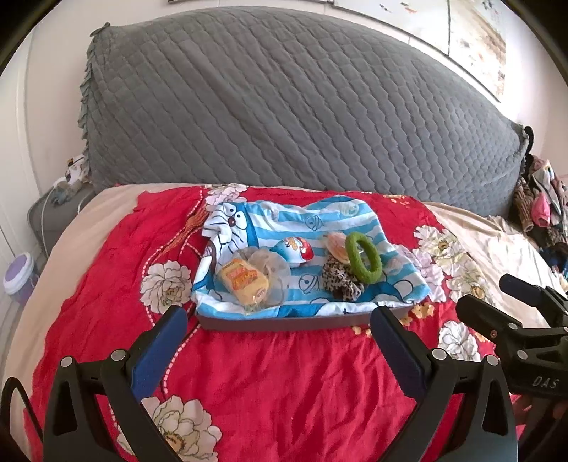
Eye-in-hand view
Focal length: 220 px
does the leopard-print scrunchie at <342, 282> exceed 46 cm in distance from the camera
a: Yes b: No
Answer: b: No
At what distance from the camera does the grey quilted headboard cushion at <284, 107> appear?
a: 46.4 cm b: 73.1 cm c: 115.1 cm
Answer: a: 46.4 cm
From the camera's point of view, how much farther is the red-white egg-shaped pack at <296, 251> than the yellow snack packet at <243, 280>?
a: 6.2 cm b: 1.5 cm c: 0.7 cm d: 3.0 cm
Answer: a: 6.2 cm
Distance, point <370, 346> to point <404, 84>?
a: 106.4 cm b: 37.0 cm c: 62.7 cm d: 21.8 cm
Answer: c: 62.7 cm
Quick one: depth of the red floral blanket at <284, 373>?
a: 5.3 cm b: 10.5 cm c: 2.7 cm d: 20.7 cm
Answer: d: 20.7 cm
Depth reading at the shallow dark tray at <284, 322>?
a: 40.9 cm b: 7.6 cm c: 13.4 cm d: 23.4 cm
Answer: d: 23.4 cm
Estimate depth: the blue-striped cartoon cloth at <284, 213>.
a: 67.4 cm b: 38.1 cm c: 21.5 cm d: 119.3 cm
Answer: b: 38.1 cm
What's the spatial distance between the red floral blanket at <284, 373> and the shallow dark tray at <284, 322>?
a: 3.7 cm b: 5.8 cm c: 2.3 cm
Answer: b: 5.8 cm
